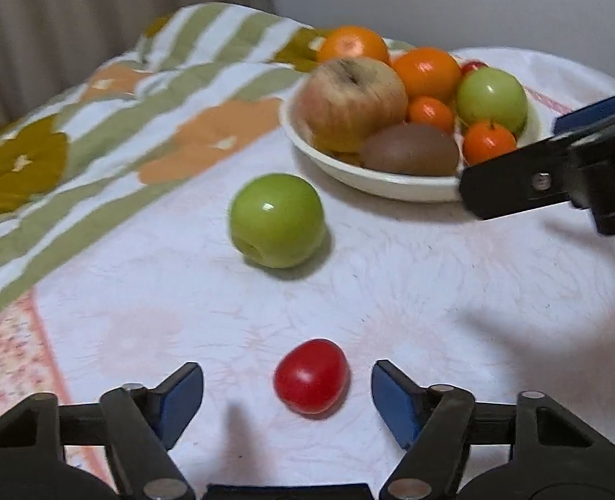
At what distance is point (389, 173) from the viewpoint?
235mm

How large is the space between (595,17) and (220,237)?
833mm

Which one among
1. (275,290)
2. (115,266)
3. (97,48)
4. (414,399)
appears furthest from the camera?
(97,48)

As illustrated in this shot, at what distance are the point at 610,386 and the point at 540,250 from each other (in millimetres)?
94

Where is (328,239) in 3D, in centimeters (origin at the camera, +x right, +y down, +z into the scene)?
(1.3, -0.7, 25.0)

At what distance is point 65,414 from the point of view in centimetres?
8.5

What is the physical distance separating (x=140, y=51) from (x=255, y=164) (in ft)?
3.25

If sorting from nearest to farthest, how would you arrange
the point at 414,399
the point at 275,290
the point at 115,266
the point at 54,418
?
the point at 54,418 < the point at 414,399 < the point at 275,290 < the point at 115,266

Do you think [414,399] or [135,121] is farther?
[135,121]

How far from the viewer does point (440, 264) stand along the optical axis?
0.23 metres

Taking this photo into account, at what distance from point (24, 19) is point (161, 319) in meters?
1.17

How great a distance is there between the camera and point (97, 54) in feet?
3.49

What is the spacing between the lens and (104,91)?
2.861 feet

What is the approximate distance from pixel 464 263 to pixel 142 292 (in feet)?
0.63

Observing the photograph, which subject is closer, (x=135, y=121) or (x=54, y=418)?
(x=54, y=418)

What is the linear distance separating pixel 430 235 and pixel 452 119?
0.09 m

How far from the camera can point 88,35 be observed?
1.01 metres

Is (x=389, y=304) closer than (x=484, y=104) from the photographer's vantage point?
Yes

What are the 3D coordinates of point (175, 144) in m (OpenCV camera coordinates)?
(-0.227, -0.186, 0.679)

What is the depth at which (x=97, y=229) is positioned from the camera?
551mm

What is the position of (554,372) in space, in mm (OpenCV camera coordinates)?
(124, 58, 173)

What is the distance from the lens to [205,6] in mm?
944

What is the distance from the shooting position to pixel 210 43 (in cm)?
92.9
